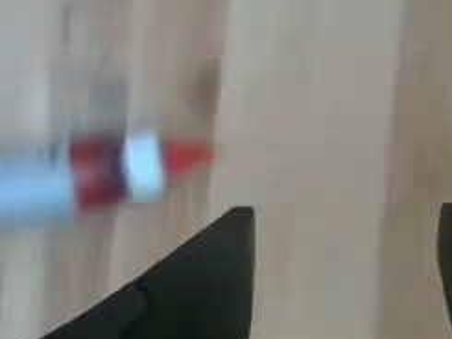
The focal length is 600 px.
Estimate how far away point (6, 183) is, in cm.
25.5
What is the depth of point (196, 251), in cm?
8.4
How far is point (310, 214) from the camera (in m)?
0.303
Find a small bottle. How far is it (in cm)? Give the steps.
Pixel: (19, 187)
Edges: (67, 142), (78, 213)
Size in the image = sqrt((78 - 67)^2 + (213 - 142)^2) = 72 px
Physical size ≈ 3.2 cm
Depth = focal length * physical size / size in the image = 600 * 3.2 / 72 = 26.7 cm
